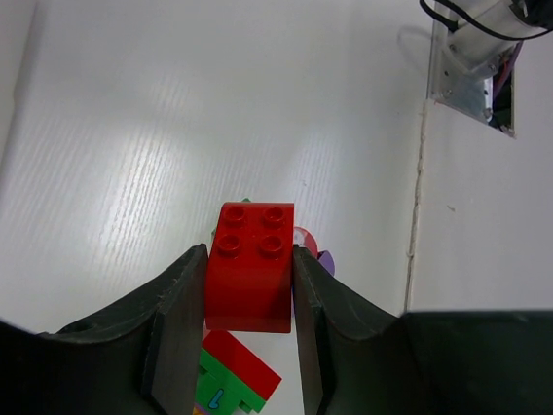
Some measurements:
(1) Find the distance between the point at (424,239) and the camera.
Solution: 38.4cm
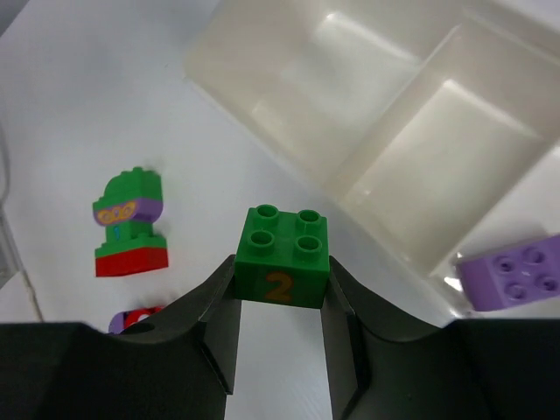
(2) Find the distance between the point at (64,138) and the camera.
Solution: 42.5cm
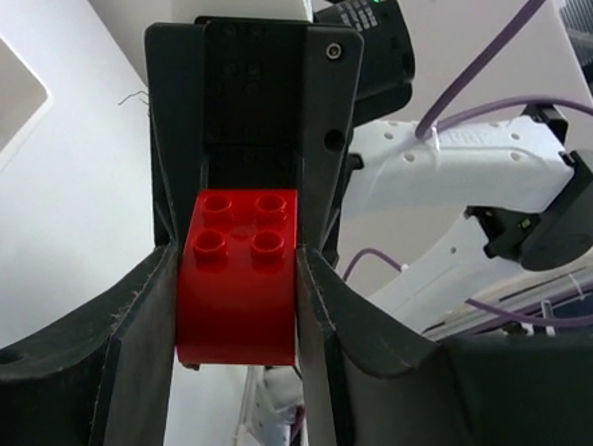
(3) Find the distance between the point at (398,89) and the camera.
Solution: 30.6cm
